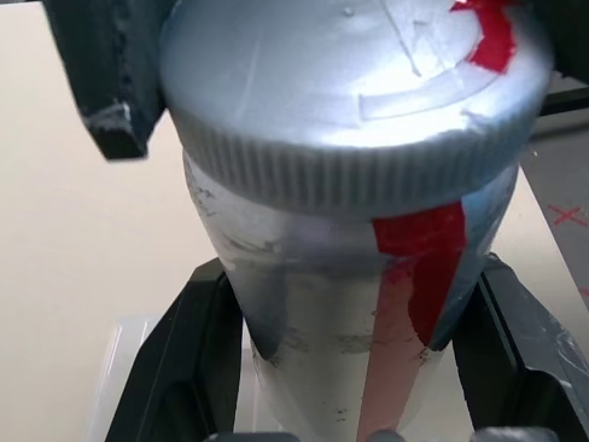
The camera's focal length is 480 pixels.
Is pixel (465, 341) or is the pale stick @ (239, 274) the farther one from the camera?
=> not visible
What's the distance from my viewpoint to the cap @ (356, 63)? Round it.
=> about 7 cm
